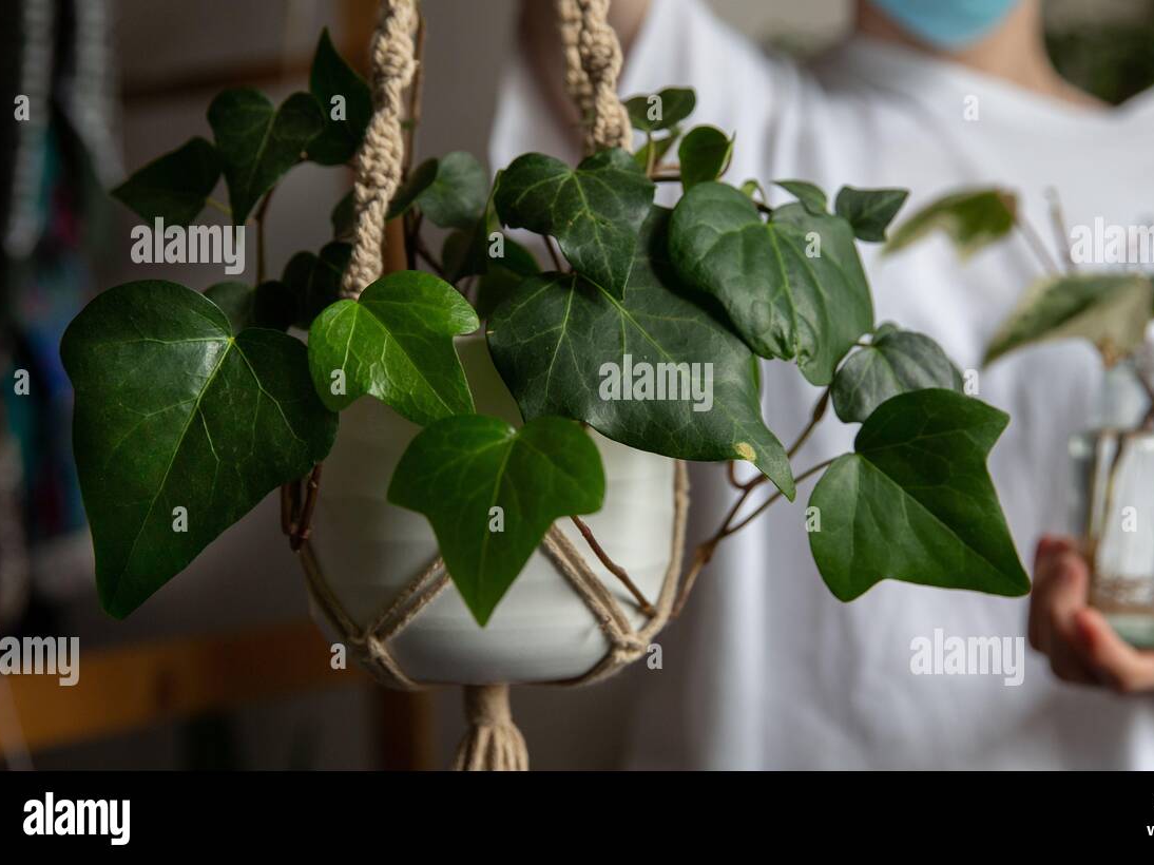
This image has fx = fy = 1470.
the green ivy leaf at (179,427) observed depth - 45.1 centimeters
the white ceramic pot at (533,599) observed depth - 48.7 centimeters
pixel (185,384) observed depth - 45.7 centimeters
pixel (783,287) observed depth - 48.1 centimeters
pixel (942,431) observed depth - 48.5 centimeters
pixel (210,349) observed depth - 46.1 centimeters
